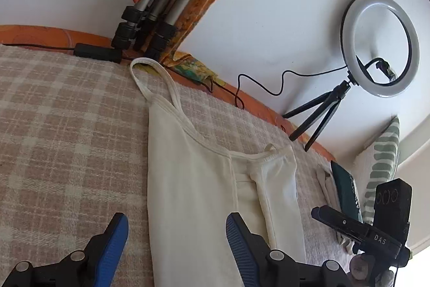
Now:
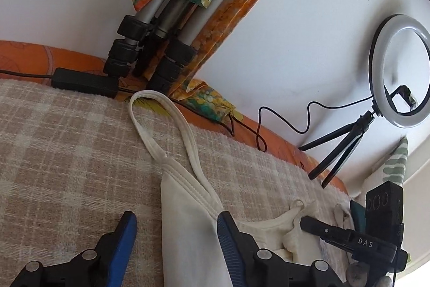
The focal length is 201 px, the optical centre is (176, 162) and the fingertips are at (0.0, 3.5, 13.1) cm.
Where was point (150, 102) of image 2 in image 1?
[146, 67]
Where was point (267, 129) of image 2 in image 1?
[247, 95]
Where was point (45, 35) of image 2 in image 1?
[63, 21]
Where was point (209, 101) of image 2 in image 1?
[194, 68]
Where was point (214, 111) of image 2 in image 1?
[196, 74]
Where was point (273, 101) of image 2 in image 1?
[249, 69]
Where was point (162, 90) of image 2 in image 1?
[154, 57]
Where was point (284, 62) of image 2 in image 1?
[255, 36]
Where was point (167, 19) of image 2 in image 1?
[156, 7]
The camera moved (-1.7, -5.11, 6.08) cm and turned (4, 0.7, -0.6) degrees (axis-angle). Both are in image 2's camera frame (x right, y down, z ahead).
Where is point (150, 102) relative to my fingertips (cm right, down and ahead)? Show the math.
Same point in image 1: (146, 67)
Lens distortion: too large to triangulate
Estimated depth ≈ 19.5 cm
Right of the camera ≈ -2.6 cm
Down from the camera ≈ -6.0 cm
Offset = (right, down, depth) - fingertips = (-2.6, -6.0, 19.5) - (0.0, 3.5, 13.1) = (-2.6, -9.5, 6.4) cm
Between the fingers? no
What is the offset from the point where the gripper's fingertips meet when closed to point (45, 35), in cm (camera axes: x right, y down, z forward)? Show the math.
Same point in image 1: (63, 21)
Lens distortion: significant, but it mostly cancels in the depth
Corrected for the turn = (63, 21) rotated by (-4, -0.7, 0.6) degrees = (66, 39)
Disparity in x = 66 - 45 = 21 px
Pixels from centre = 66 - 176 = -110 px
Depth = (focal length · move right - pixels from centre · move ahead) / disparity = (201 · (-1.7) - (-110) · 6.08) / 21 = (-341.7 - (-668.8)) / 21 = 327.1 / 21 = 15.6 cm
Right of the camera ≈ -15.0 cm
Down from the camera ≈ -14.4 cm
Offset = (right, down, depth) - fingertips = (-15.0, -14.4, 15.6) - (0.0, 3.5, 13.1) = (-15.0, -17.9, 2.5) cm
Between the fingers? no
